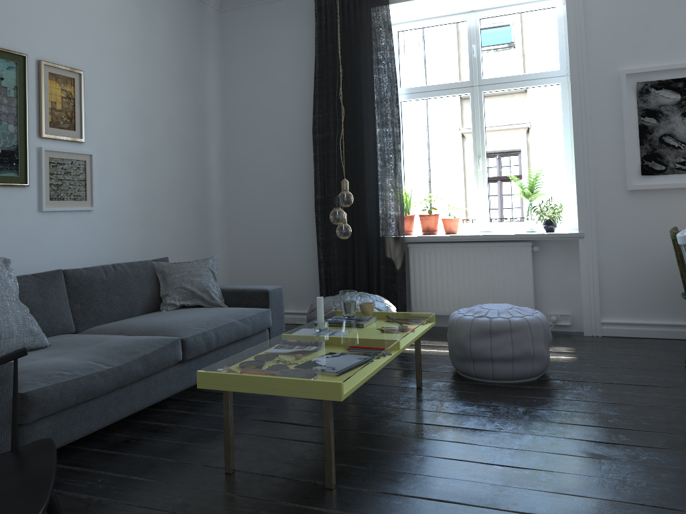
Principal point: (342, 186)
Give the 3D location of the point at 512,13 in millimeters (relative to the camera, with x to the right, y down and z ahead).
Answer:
(1485, -1520, 5157)

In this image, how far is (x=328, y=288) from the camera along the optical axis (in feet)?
16.5

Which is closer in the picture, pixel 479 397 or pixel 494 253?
pixel 479 397

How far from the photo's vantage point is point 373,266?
4894 mm

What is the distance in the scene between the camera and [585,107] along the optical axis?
4445 mm

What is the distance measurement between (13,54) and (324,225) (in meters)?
2.65

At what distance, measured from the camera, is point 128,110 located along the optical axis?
4483mm

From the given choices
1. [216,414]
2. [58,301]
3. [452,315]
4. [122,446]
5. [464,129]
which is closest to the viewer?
[122,446]

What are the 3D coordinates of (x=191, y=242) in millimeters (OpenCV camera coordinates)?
(-1311, 485, 5118)

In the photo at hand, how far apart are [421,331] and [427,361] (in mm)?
885

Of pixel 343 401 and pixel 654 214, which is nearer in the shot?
pixel 343 401

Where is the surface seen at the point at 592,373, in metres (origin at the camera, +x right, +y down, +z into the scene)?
(1.45, 1.08, 3.43)

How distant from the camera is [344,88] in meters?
5.07

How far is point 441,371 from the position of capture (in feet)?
11.8

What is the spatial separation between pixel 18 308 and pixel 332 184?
2.77 metres

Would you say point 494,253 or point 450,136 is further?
point 450,136

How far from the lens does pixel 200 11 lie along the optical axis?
5.41 meters

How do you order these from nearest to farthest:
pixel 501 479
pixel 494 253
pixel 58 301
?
pixel 501 479
pixel 58 301
pixel 494 253

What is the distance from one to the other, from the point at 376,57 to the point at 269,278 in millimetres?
2215

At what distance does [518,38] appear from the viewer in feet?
16.9

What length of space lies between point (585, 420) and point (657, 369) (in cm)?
108

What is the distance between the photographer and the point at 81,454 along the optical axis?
2.51m

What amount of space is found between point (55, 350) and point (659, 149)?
4.08 meters
